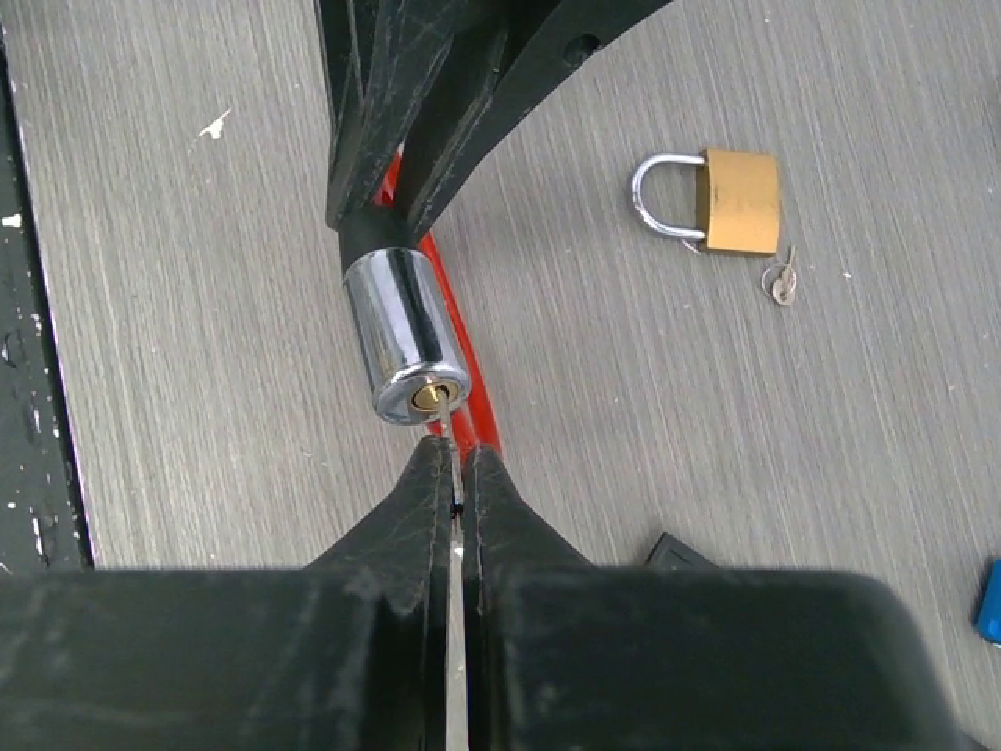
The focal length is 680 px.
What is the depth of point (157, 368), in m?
0.36
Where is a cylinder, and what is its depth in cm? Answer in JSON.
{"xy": [390, 282], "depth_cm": 16.5}
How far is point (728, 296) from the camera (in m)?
0.44
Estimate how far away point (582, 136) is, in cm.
42.7
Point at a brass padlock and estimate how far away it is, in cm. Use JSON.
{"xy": [735, 227], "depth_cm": 42.7}
